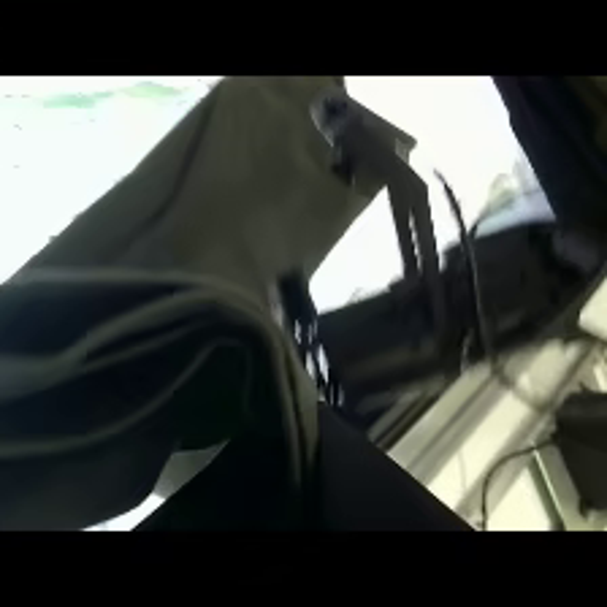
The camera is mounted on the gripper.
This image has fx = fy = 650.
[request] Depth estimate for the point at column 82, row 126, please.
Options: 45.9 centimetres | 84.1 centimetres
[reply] 45.9 centimetres
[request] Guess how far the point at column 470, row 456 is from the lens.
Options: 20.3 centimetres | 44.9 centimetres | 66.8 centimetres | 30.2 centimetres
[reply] 66.8 centimetres
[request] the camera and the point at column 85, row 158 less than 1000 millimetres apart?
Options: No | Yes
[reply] Yes
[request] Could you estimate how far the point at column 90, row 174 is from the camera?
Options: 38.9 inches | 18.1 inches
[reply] 18.1 inches
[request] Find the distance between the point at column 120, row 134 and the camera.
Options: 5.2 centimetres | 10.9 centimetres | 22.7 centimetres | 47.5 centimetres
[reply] 47.5 centimetres
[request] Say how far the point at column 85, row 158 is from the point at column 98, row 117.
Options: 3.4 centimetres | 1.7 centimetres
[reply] 3.4 centimetres
